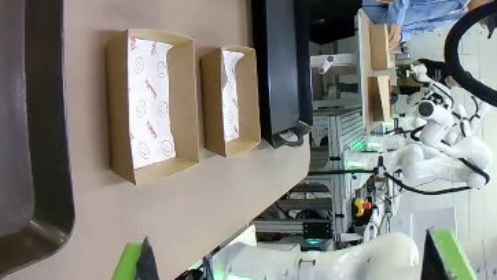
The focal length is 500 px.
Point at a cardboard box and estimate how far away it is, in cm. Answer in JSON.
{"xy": [181, 55], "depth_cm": 56.3}
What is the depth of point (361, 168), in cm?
251.3
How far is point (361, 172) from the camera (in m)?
2.515
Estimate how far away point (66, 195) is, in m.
0.349
